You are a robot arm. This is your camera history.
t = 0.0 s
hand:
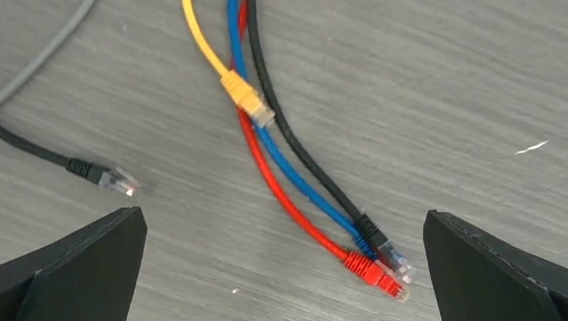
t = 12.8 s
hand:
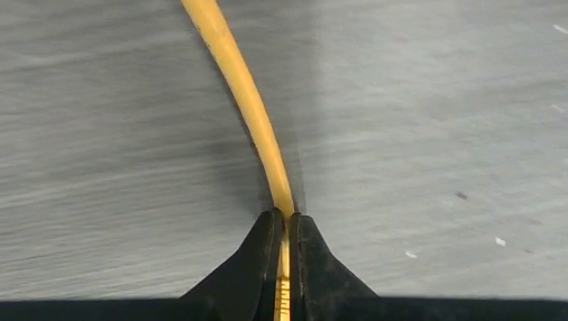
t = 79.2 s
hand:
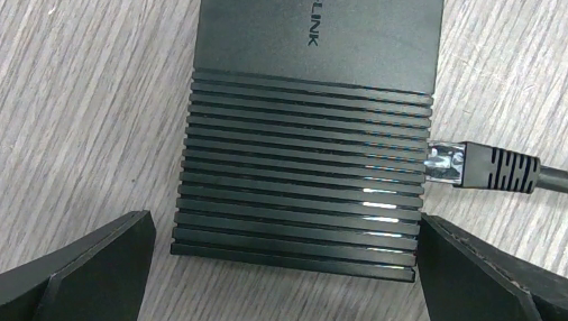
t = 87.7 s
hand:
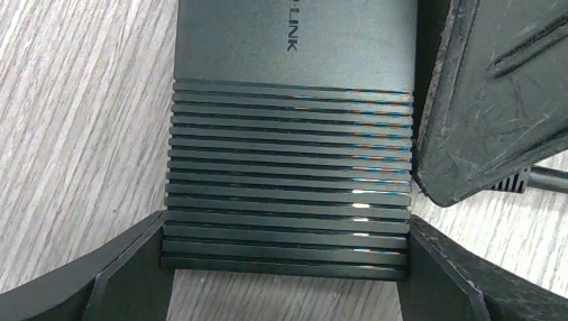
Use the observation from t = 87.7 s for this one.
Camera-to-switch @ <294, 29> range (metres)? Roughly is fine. I'd estimate 0.13 m.
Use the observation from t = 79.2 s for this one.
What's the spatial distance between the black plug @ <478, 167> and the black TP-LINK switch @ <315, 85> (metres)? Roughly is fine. 0.05 m
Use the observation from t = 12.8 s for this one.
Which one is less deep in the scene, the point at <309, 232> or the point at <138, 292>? The point at <309, 232>, it seems.
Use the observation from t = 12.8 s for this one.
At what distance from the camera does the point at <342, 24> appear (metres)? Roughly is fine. The camera is 0.12 m from the point at <342, 24>.
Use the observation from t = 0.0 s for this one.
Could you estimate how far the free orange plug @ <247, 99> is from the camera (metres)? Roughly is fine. Roughly 0.29 m.
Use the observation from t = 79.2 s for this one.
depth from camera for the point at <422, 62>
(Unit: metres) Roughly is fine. Estimated at 0.13 m.
